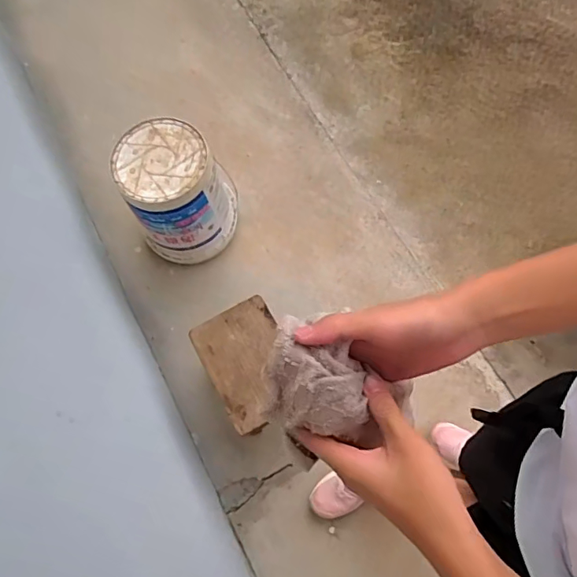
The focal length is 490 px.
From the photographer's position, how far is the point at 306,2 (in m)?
1.761

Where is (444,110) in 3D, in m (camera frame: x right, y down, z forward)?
(0.531, -0.607, 1.682)

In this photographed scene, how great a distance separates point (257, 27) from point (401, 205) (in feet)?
2.729

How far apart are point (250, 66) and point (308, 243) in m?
0.694

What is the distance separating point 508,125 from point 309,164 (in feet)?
2.248

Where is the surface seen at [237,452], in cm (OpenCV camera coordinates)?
(-14.7, 47.0, 141.6)

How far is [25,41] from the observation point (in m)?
1.673

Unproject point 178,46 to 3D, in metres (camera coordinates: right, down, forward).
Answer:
(-0.388, -0.851, 1.738)

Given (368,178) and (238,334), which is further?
(368,178)

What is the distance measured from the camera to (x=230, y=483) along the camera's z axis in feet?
4.448

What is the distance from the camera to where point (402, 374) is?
39.3 cm

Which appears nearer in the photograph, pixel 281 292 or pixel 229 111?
pixel 281 292

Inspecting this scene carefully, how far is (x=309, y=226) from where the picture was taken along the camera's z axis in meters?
1.538

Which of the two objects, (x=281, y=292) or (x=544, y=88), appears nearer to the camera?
(x=281, y=292)

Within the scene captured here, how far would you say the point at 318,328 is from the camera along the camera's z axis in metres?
0.348

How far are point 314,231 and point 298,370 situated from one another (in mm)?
1211

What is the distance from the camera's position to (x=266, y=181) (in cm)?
157.7

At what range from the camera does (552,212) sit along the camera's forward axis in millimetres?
1552

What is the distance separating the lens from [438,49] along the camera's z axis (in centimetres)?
175.9

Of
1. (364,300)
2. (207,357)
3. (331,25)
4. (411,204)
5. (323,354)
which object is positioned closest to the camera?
(323,354)

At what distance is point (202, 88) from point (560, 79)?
1.229 m

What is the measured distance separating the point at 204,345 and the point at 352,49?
121.2 centimetres

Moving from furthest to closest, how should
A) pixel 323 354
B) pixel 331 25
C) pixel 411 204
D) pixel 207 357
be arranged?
pixel 331 25 > pixel 411 204 > pixel 207 357 > pixel 323 354
